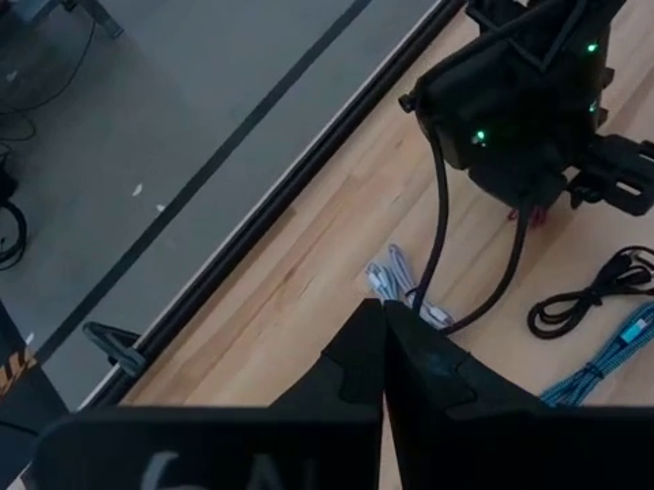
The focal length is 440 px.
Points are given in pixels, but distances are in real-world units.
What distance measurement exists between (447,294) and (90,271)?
69.66 inches

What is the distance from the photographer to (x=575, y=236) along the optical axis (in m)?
0.43

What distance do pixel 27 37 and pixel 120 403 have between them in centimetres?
311.2

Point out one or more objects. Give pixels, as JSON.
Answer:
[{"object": "silver-white cable", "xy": [393, 278]}]

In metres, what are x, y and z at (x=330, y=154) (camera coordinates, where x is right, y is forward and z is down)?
(0.005, 0.567, -0.116)

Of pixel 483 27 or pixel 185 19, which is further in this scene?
pixel 185 19

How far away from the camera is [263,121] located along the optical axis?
1863mm

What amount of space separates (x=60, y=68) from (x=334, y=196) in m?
2.67

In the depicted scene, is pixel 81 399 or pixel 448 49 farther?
pixel 81 399

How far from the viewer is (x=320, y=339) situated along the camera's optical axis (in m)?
0.47

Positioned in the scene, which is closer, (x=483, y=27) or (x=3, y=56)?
(x=483, y=27)

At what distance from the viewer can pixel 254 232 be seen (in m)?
0.55

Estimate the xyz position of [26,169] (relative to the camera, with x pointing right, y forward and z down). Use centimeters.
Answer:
(-151.3, 227.5, -38.1)

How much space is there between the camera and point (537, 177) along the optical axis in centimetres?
31.6

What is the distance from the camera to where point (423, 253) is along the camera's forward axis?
474mm

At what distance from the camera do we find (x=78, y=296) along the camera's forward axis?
1.81 metres

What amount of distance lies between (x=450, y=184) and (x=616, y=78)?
22.1 cm

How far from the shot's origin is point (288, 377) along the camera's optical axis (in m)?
0.47
